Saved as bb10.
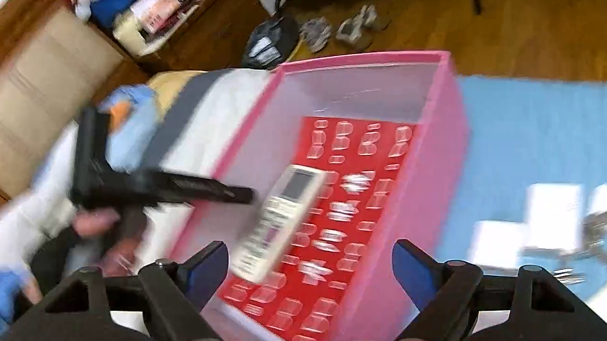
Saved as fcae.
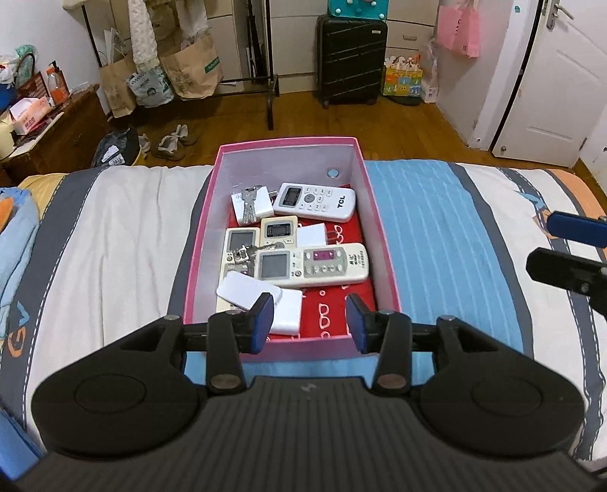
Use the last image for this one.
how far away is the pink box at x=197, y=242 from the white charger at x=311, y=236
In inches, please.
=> 6.2 inches
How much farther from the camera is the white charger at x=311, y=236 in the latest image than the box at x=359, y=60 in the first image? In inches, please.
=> 2.7 inches
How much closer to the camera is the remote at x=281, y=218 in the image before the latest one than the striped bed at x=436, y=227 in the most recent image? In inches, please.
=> 2.5 inches
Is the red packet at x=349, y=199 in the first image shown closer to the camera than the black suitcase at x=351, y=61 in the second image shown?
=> Yes
